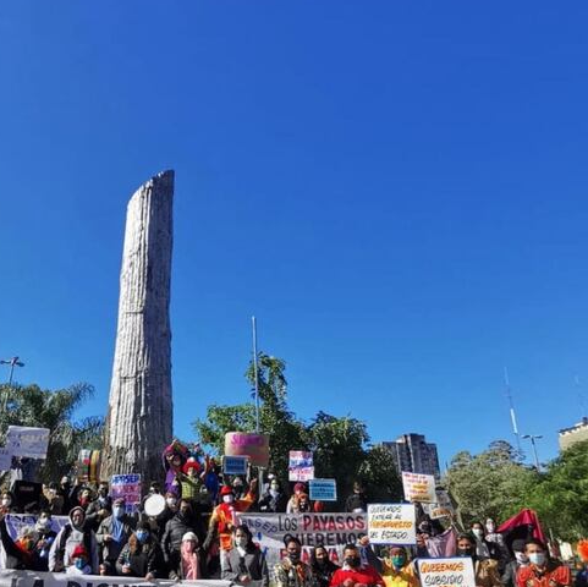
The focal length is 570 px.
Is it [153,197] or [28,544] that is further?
[153,197]

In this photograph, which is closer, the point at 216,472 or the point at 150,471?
the point at 150,471

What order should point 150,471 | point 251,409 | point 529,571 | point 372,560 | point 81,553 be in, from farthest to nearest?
point 251,409, point 150,471, point 372,560, point 81,553, point 529,571

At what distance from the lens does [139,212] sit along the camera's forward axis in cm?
1272

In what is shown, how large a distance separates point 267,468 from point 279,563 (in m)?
10.7

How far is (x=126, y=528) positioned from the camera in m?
8.10

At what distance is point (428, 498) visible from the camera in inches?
518

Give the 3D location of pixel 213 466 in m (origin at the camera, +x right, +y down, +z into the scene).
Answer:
(-1.84, 3.91, 12.57)

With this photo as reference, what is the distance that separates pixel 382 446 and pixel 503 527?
29371mm

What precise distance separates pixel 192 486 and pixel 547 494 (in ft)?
83.9

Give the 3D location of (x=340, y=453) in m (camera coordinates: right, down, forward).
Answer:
(2.79, 10.12, 36.01)

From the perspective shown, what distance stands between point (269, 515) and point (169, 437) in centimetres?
251

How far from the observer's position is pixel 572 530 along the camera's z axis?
30.4m

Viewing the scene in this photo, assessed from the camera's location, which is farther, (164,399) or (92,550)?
(164,399)

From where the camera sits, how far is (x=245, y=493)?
13051 millimetres

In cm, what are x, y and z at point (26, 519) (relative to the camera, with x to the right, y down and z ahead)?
(-500, 422, 1004)

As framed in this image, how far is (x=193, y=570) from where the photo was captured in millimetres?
7453

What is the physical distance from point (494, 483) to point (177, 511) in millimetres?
47498

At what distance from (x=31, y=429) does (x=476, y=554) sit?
31.2ft

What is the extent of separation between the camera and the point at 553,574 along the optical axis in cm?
614

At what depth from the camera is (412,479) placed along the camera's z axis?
13.2 meters

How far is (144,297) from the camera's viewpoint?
12.0 metres

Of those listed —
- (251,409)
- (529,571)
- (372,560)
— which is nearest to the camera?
(529,571)
